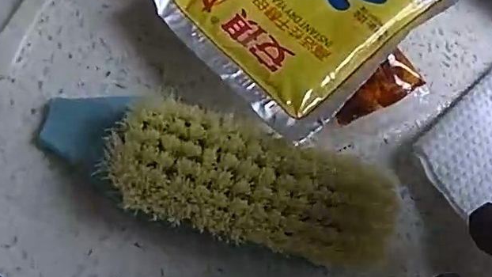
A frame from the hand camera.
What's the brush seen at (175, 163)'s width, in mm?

34 mm

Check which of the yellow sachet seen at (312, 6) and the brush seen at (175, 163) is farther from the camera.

The yellow sachet

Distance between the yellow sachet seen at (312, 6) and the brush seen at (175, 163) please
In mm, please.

71 mm

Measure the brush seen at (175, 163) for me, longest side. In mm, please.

117 mm

